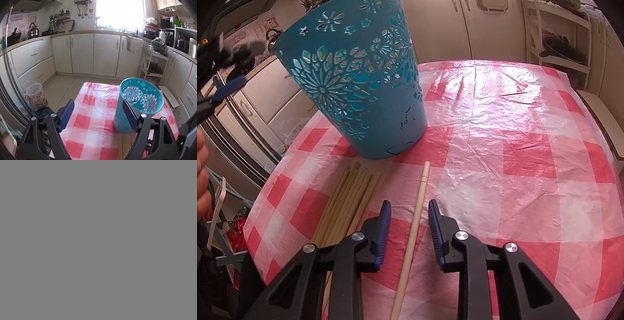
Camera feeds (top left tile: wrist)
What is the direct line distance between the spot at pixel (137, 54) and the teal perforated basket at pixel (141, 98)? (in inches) approx. 38.7 inches
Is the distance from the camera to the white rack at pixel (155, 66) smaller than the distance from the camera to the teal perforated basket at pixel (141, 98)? no
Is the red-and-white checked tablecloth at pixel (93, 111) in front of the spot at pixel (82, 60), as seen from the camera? yes
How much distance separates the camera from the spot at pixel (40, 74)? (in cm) approx. 89.9 centimeters
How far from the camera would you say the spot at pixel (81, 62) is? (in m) approx. 1.178 meters
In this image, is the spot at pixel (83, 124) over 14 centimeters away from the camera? yes
